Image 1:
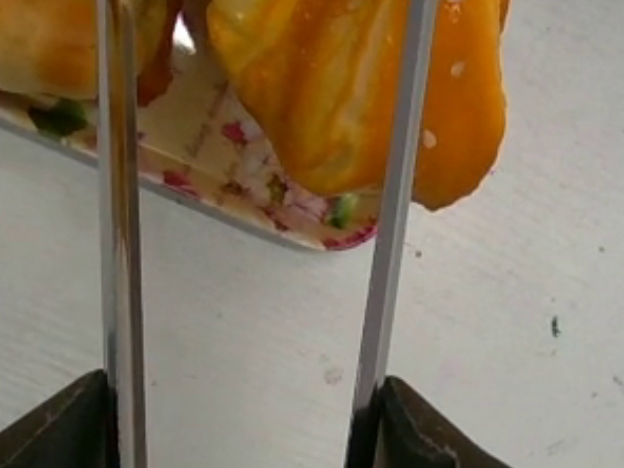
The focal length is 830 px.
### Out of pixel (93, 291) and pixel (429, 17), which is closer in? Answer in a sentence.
Pixel (429, 17) is closer.

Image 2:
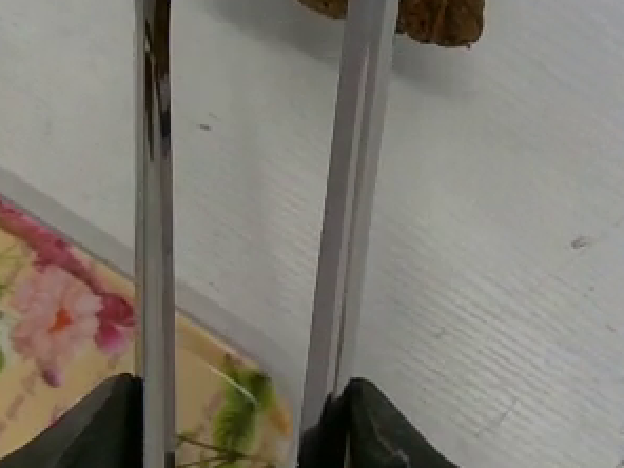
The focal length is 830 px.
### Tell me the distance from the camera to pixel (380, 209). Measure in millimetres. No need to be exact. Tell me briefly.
Looks like 264mm.

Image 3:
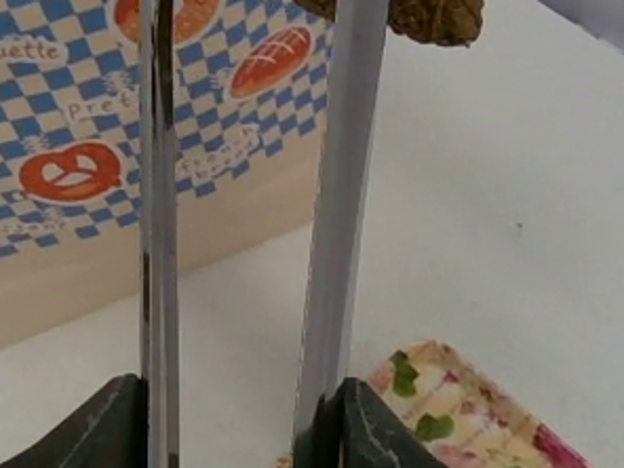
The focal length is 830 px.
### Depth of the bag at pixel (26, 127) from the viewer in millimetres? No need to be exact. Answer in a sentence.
It's roughly 381mm from the lens.

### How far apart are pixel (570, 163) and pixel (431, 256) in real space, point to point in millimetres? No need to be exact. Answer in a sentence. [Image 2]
I get 52mm.

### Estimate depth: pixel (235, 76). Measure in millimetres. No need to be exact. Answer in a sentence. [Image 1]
It's 195mm away.

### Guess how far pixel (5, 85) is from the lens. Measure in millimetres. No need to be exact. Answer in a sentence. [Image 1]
The camera is 242mm from pixel (5, 85).

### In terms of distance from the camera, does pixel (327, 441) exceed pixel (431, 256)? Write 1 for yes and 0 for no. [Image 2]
0

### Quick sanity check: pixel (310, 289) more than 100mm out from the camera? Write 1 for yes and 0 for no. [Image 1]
1

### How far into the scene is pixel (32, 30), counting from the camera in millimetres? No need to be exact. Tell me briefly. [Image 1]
229mm or so.

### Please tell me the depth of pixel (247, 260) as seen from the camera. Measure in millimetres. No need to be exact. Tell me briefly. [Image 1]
Estimated at 300mm.

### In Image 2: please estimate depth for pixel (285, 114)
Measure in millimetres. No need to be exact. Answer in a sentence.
Its depth is about 269mm.

